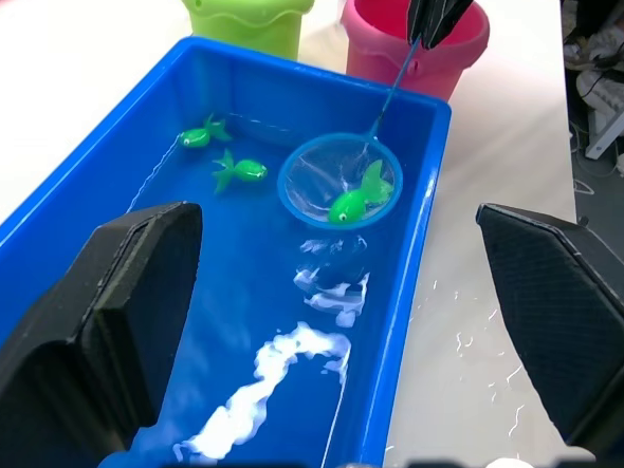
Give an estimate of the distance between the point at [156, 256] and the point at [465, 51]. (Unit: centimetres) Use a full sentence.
The direct distance between the point at [156, 256] and the point at [465, 51] works out to 27.2 centimetres.

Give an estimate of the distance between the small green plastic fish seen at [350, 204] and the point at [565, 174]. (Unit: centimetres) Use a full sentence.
The direct distance between the small green plastic fish seen at [350, 204] and the point at [565, 174] works out to 23.0 centimetres.

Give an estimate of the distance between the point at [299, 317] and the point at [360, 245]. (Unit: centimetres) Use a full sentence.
The direct distance between the point at [299, 317] and the point at [360, 245] works out to 6.2 centimetres.

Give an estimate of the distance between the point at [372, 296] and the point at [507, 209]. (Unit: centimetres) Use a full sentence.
The direct distance between the point at [372, 296] and the point at [507, 209] works out to 16.2 centimetres.

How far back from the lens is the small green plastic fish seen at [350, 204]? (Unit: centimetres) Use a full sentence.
The camera is separated from the small green plastic fish seen at [350, 204] by 25.2 centimetres.

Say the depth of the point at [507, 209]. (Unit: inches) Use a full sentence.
The camera sees the point at [507, 209] at a depth of 3.5 inches.

